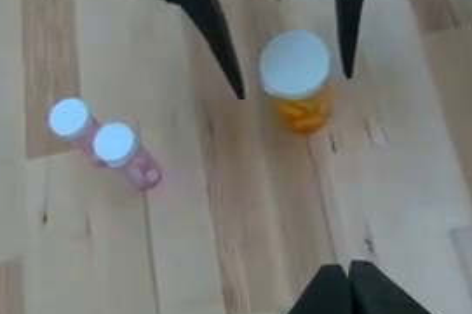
The estimated distance from the small bottle @ (117, 149) to the white cap @ (296, 53) is 126 mm.
